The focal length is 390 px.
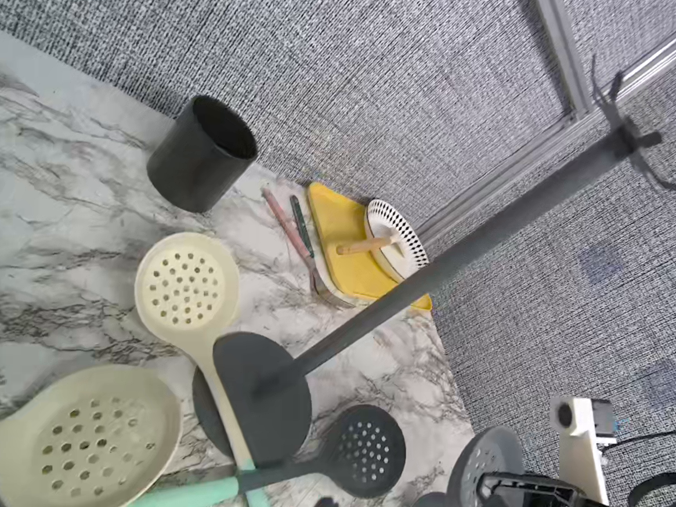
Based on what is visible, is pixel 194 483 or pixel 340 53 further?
pixel 340 53

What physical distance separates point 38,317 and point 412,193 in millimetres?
666

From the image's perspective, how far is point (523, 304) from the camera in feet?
2.455

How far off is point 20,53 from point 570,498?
0.620 m

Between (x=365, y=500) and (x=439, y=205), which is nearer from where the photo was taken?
(x=365, y=500)

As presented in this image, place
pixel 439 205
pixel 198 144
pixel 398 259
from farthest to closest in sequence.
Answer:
pixel 439 205 → pixel 398 259 → pixel 198 144

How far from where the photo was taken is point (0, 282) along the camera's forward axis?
1.087 ft

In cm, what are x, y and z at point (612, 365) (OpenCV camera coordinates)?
(49.5, 18.8, 61.5)

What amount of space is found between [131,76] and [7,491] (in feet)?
1.435

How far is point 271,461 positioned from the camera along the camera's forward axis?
38.8 centimetres

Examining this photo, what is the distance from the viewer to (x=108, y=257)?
399mm

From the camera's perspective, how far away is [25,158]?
397 mm

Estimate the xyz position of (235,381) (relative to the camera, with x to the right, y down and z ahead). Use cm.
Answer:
(-10.0, 12.4, 40.9)

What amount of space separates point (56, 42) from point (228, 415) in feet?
1.375

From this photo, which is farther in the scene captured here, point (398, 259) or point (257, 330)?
point (398, 259)

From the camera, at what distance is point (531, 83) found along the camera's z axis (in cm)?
69.0

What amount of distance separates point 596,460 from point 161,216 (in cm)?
47.7

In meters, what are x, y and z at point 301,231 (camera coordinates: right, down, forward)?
(-0.050, -0.028, 0.625)

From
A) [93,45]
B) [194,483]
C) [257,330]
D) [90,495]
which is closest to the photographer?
[90,495]

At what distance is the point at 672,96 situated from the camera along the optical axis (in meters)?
0.655

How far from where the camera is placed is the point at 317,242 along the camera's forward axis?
0.646 m

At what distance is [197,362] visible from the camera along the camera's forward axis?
1.279 ft

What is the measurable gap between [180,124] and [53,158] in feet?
0.366
